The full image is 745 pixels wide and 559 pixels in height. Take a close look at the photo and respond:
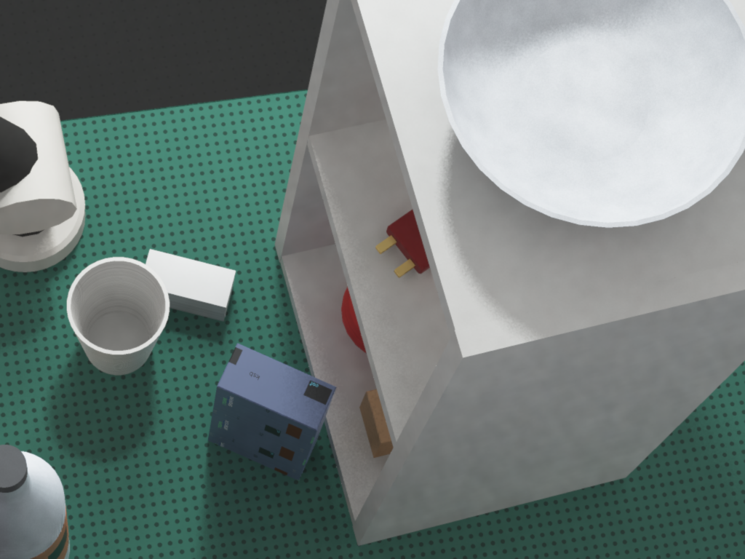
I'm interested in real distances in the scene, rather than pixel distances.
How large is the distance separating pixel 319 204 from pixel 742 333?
0.45 metres

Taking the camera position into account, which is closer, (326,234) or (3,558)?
(3,558)

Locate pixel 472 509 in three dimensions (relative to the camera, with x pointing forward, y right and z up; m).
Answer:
(1.772, 0.082, -0.188)

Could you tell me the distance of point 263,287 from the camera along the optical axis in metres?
1.85

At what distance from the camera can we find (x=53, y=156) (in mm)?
1713

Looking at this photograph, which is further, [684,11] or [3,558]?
[3,558]

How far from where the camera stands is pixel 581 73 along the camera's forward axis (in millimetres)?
1308

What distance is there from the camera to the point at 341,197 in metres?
1.57

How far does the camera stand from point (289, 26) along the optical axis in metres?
2.60

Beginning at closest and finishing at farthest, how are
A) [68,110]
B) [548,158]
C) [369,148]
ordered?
[548,158] < [369,148] < [68,110]

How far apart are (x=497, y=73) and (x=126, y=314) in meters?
0.62

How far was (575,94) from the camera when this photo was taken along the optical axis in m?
1.30

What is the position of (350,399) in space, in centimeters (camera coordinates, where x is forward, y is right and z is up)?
(181.0, -1.9, -10.1)

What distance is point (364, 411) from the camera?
1787 mm

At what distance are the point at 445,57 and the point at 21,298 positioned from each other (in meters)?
0.67

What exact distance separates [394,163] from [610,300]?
349mm

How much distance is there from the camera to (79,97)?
2545 mm
